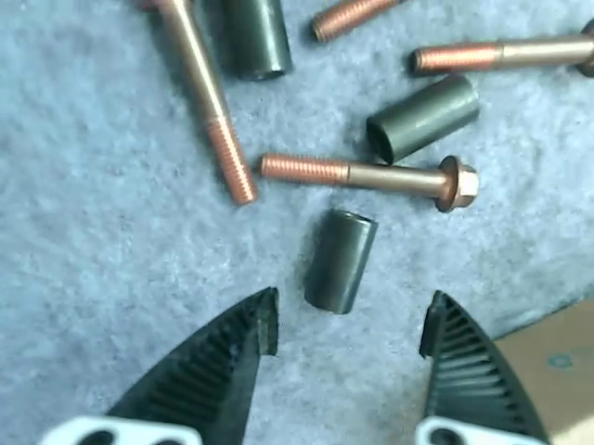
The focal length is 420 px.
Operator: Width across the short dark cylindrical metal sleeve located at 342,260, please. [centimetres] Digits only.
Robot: 1.9
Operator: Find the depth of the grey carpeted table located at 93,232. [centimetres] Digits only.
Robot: 14.0
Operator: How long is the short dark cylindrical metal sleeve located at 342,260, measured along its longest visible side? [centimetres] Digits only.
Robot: 3.5
